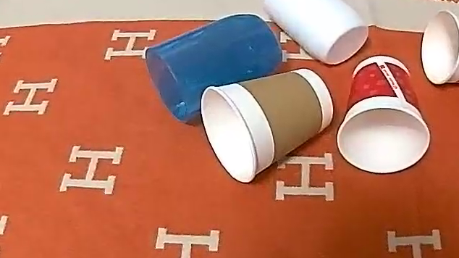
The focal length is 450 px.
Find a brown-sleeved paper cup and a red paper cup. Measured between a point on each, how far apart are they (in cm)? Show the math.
Brown-sleeved paper cup: at (265, 122), depth ≈ 31.5 cm
Red paper cup: at (384, 115), depth ≈ 32.5 cm
Gap in the image plane ≈ 9.2 cm
Depth gap = 32.5 - 31.5 = 1.0 cm
Total distance = √(gap in the image plane² + depth gap²) = √(9.2² + 1.0²) = 9.3 cm
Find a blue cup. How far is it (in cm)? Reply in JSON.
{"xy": [214, 61], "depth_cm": 35.7}
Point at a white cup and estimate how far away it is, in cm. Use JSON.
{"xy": [316, 16], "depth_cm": 39.8}
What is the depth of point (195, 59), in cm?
35.1
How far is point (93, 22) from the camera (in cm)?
46.1
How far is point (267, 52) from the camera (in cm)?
37.8
